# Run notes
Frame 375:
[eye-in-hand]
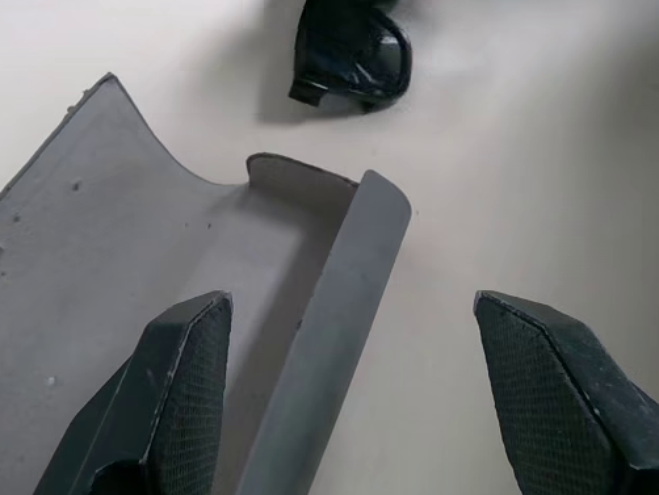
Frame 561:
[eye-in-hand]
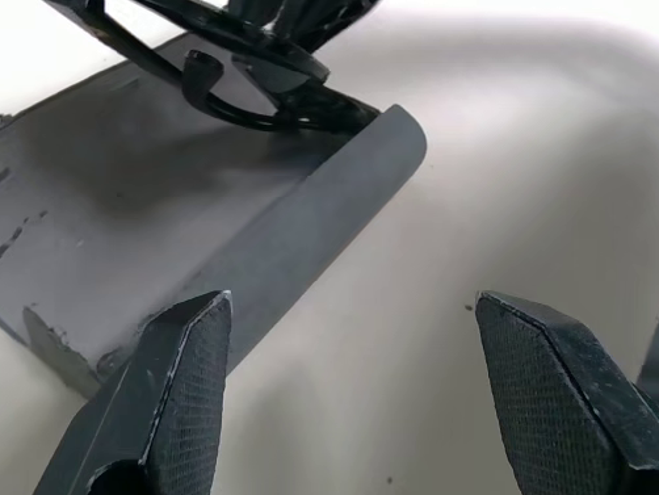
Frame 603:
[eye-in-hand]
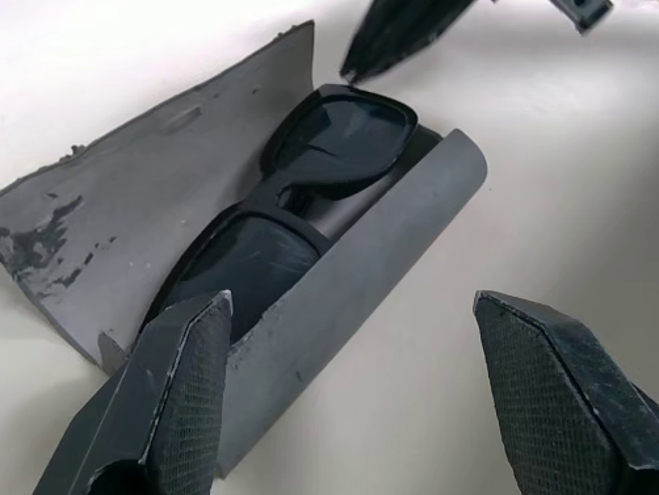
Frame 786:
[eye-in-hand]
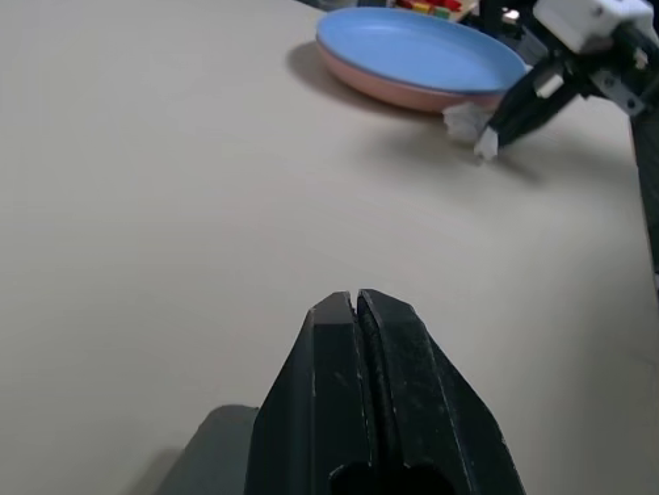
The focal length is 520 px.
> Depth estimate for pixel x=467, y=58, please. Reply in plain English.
I'd estimate 0.515 m.
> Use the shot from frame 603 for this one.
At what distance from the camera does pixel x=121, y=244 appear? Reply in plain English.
Its depth is about 0.184 m.
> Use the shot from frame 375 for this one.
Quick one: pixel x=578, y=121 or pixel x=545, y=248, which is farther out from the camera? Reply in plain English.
Pixel x=578, y=121, by depth.
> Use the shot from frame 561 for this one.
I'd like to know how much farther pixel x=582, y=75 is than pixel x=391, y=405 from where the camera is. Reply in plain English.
0.138 m more distance.
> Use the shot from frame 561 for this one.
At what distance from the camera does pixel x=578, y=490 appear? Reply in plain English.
Approximately 0.066 m.
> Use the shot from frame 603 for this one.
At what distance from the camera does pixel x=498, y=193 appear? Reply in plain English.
Its depth is about 0.225 m.
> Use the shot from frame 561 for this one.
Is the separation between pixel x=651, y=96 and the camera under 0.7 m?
Yes.
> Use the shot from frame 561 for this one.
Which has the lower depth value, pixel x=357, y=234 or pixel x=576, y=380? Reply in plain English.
Pixel x=576, y=380 is closer to the camera.
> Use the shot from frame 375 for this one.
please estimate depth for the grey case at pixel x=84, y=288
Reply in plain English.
The camera is 0.164 m from the grey case at pixel x=84, y=288.
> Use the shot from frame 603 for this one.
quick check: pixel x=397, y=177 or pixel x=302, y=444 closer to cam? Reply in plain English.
That would be pixel x=302, y=444.
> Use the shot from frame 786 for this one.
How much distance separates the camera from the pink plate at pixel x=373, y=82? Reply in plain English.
Close to 0.404 m.
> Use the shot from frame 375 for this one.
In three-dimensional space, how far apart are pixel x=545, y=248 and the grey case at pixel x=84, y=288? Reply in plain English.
~0.155 m
